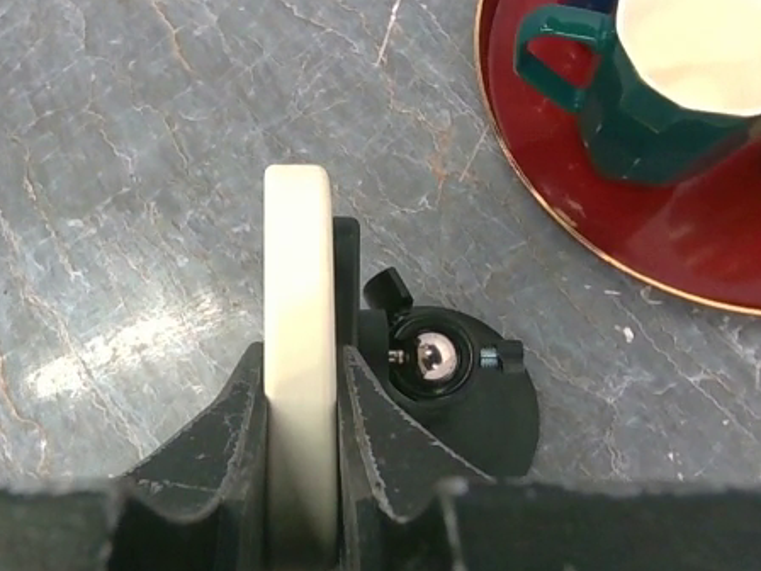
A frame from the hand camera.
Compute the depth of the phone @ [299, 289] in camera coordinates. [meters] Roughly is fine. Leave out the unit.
0.11
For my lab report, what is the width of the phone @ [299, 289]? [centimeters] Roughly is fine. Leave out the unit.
1
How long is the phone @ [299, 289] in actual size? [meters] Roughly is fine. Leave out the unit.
0.07
